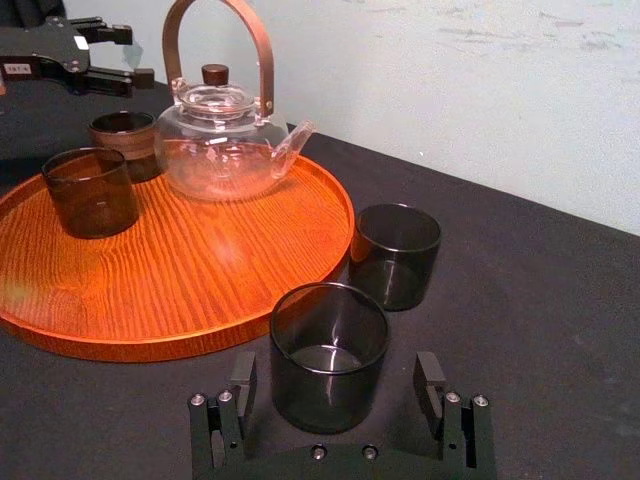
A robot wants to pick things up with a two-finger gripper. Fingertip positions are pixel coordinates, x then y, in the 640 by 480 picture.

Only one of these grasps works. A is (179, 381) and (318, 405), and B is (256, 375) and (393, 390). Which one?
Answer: B

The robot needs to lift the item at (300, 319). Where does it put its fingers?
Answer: [[253, 348], [400, 366]]

